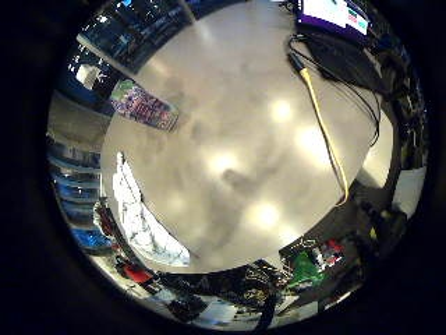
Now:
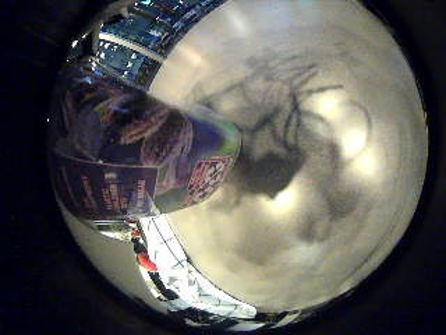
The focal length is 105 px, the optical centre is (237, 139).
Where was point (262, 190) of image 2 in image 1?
[162, 131]
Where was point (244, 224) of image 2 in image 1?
[158, 145]
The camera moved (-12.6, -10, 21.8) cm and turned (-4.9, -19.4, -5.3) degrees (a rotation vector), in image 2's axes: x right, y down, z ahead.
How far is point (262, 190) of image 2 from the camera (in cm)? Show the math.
In image 1: (162, 131)
Lens distortion: too large to triangulate
Estimated depth ~ 7.7 cm
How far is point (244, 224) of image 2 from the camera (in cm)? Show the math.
In image 1: (158, 145)
Lens distortion: too large to triangulate
Estimated depth ~ 7.9 cm
